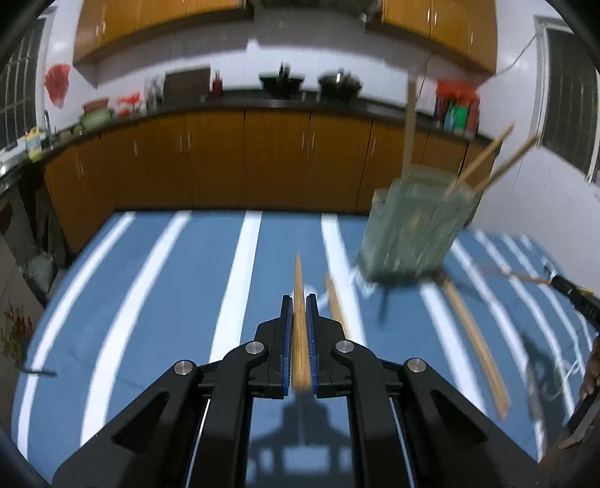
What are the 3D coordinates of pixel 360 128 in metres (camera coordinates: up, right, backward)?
(0.702, 0.376, -1.252)

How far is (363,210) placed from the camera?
1.622 metres

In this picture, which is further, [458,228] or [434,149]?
[434,149]

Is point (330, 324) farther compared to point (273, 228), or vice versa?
point (273, 228)

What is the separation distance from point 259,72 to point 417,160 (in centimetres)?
136.5

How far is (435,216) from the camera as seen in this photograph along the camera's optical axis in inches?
9.34

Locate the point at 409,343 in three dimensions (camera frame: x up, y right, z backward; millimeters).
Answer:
(-115, 127, -228)

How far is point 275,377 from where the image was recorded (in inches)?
2.48

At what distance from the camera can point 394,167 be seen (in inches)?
55.54

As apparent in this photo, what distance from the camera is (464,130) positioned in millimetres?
1488

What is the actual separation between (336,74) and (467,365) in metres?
1.628

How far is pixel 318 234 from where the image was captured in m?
0.380

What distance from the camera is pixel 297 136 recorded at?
127.6 centimetres

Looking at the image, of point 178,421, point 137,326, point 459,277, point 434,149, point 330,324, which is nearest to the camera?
point 178,421

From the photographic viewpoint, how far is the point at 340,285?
0.971 feet

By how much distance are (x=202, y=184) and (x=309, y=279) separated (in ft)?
4.530

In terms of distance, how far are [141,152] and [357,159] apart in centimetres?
146.2

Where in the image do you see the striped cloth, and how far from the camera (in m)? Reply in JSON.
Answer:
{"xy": [158, 285], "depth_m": 0.259}
